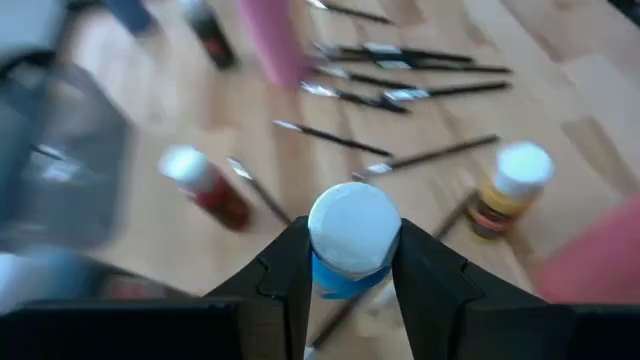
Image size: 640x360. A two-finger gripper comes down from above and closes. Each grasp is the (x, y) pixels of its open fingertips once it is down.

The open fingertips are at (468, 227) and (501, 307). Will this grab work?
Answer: No

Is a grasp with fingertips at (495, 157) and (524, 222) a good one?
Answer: Yes

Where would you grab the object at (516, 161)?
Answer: [[471, 170], [551, 210]]

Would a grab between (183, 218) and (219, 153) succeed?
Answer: Yes

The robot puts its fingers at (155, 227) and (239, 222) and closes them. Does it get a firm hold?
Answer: No

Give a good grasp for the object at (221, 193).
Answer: [[181, 208], [229, 162]]

